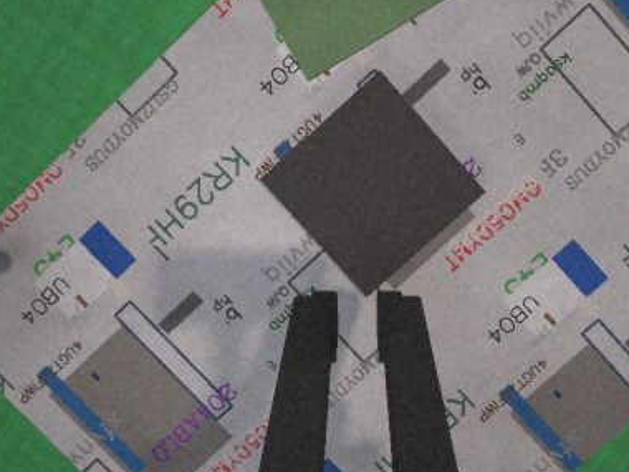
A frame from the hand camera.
[request] Estimate the distance from the camera to the tile near 373,184. (in millimeters)
[reply] around 207 mm
[request] Distance of the spot at 108,134 from the lens, in millimeters?
[reply] around 224 mm
[request] Depth reading at the spot at 371,300, in millimeters?
[reply] around 218 mm
[request] What's the camera's distance to the spot at 60,441, in millimeters?
[reply] around 236 mm
